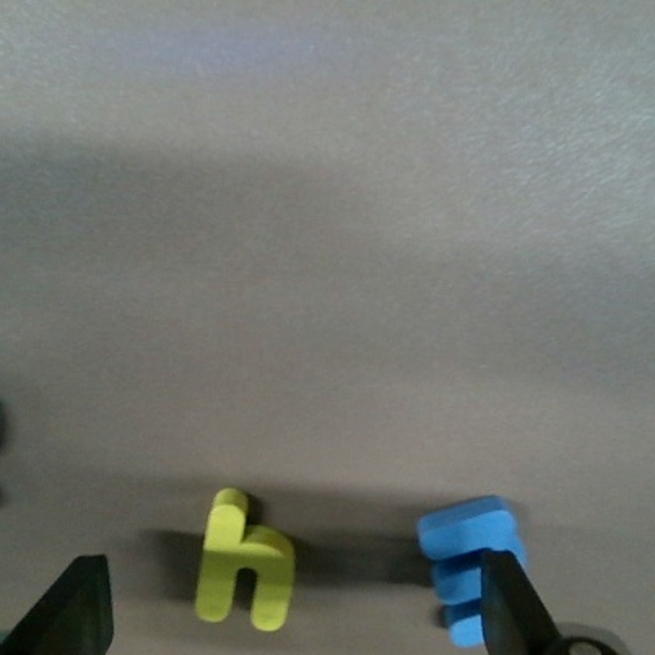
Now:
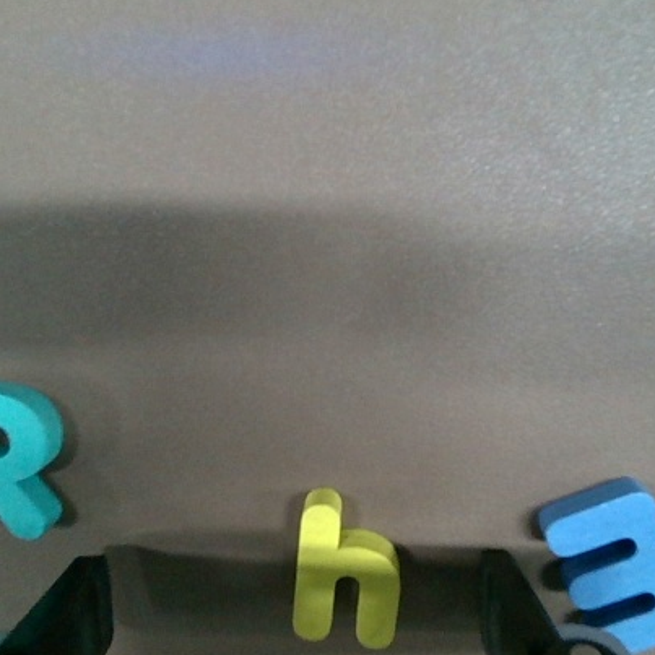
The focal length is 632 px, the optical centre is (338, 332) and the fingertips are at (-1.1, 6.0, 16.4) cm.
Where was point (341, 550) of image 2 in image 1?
[244, 545]
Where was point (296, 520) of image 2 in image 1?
[204, 514]
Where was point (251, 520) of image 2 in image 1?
[162, 511]
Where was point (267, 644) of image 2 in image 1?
[168, 621]
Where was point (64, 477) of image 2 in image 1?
out of view
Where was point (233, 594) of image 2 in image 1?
[138, 575]
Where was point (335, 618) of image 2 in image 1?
[233, 603]
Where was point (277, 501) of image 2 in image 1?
[188, 495]
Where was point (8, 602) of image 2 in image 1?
out of view
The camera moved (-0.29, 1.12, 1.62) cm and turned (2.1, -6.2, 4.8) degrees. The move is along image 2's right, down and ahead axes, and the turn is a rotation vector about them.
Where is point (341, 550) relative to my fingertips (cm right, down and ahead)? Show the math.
Match in image 1: (244, 545)
Lens distortion: small
Corrected for the turn = (244, 545) rotated by (-2.1, 6.2, -4.8) degrees = (331, 573)
Shift in y = 573 - 550 = 23 px
Pixels from centre = 573 - 332 = 241 px
Depth = (focal length * move down - pixels from centre * move ahead) / shift = (632 * 1.12 - 241 * 1.62) / 23 = (707.84 - 390.42) / 23 = 317.42 / 23 = 13.8 cm
Right of the camera = (x - centre x) * depth / focal length = (341 - 338) * 13.8 / 632 = 0.1 cm
Down from the camera = (y - centre y) * depth / focal length = (550 - 332) * 13.8 / 632 = 4.8 cm
From the fingertips = (right, down, depth) - fingertips = (0.1, 4.8, 13.8) - (-1.1, 6.0, 16.4) = (1.2, -1.2, -2.6) cm
Is that point where the fingertips would close? maybe
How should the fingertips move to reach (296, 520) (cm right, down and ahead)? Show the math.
Match in image 1: (204, 514)
Lens distortion: small
Corrected for the turn = (204, 514) rotated by (-2.1, 6.2, -4.8) degrees = (289, 544)
Shift in y = 544 - 520 = 24 px
Pixels from centre = 544 - 332 = 212 px
Depth = (focal length * move down - pixels from centre * move ahead) / shift = (632 * 1.12 - 212 * 1.62) / 24 = (707.84 - 343.44) / 24 = 364.4 / 24 = 15.2 cm
Right of the camera = (x - centre x) * depth / focal length = (296 - 338) * 15.2 / 632 = -1.0 cm
Down from the camera = (y - centre y) * depth / focal length = (520 - 332) * 15.2 / 632 = 4.5 cm
From the fingertips = (right, down, depth) - fingertips = (-1.0, 4.5, 15.2) - (-1.1, 6.0, 16.4) = (0.1, -1.5, -1.2) cm
Is that point where the fingertips would close? maybe
